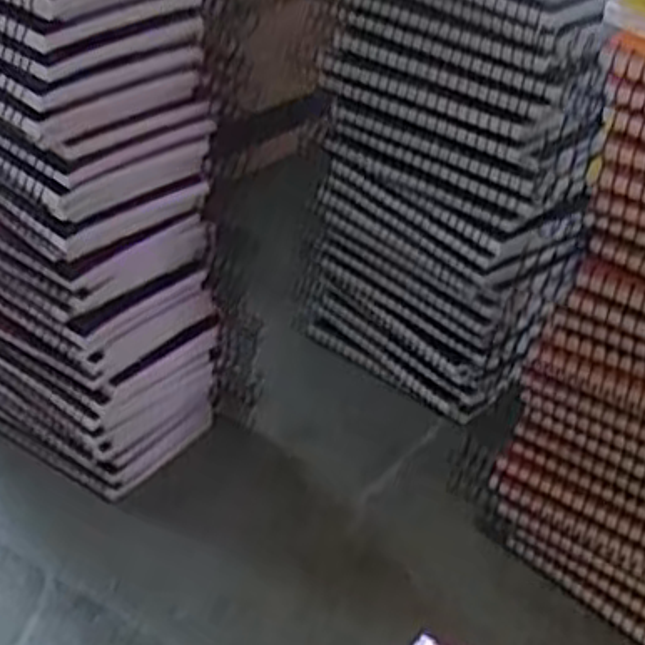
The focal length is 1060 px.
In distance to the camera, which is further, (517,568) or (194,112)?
(517,568)

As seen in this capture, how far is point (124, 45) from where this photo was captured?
17.75 inches

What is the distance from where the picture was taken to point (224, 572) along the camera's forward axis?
54.9cm

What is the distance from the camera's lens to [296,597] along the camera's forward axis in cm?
53.8

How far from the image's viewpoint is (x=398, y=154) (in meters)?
0.58

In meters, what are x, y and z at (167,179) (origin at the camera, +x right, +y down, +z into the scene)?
(-0.072, -0.066, 0.509)

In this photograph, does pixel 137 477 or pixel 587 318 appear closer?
pixel 587 318

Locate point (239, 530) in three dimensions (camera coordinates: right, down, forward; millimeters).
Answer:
(-45, 113, 572)

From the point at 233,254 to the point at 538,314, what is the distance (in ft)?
0.56

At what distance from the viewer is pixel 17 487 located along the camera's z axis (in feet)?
1.95

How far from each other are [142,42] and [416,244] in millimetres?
205

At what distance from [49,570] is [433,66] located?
32.5 cm

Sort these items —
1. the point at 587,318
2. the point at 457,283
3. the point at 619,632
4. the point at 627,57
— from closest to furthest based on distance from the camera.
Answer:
the point at 627,57, the point at 587,318, the point at 619,632, the point at 457,283

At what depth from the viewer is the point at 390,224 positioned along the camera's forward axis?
2.003 feet

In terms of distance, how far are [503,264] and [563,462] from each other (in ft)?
0.35

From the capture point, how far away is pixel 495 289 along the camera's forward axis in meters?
0.56

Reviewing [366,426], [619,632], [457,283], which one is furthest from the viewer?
[366,426]

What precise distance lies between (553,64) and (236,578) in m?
0.30

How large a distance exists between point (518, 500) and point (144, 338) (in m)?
0.21

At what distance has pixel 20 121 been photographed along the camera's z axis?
443 mm

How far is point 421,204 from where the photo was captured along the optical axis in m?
0.58

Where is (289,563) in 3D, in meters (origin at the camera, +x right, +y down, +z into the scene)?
(-0.017, 0.128, 0.556)

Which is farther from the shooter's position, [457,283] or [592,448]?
[457,283]
